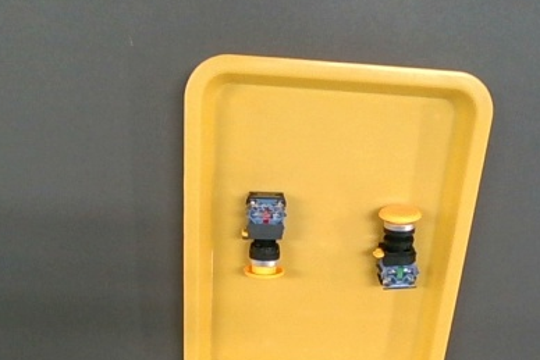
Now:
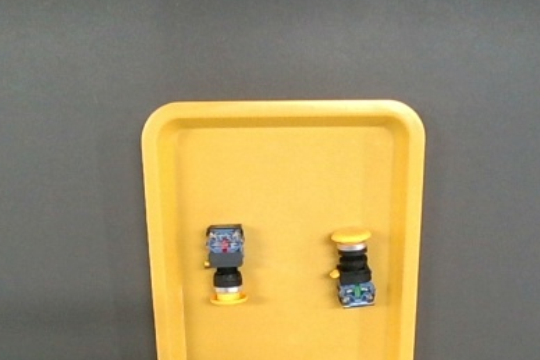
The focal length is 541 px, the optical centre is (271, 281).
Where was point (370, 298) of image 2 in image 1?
[412, 280]
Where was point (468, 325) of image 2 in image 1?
[503, 311]
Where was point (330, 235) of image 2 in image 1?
[377, 211]
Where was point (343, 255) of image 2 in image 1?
[388, 234]
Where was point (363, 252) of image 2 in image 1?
[411, 233]
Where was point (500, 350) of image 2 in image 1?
[530, 338]
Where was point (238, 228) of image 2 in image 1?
[281, 198]
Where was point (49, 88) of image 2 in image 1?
[78, 23]
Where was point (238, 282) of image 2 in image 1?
[276, 256]
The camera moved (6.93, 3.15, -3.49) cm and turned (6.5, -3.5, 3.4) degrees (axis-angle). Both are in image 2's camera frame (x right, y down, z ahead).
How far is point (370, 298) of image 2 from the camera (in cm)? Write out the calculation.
Same point in image 1: (412, 280)
Lens distortion: small
Corrected for the turn = (412, 280) rotated by (-6.5, 3.5, -3.4) degrees = (450, 333)
Parallax in x = 450 - 370 = 80 px
Pixels from centre = 450 - 271 = 179 px
Depth = (focal length * move right - pixels from centre * move ahead) / parallax = (541 * 6.93 - 179 * (-3.49)) / 80 = (3749.13 - (-624.71)) / 80 = 4373.84 / 80 = 54.7 cm
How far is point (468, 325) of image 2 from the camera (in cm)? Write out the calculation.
Same point in image 1: (503, 311)
Lens distortion: small
Corrected for the turn = (503, 311) rotated by (-6.5, 3.5, -3.4) degrees = (550, 360)
Parallax in x = 550 - 468 = 82 px
Pixels from centre = 550 - 271 = 279 px
Depth = (focal length * move right - pixels from centre * move ahead) / parallax = (541 * 6.93 - 279 * (-3.49)) / 82 = (3749.13 - (-973.71)) / 82 = 4722.84 / 82 = 57.6 cm
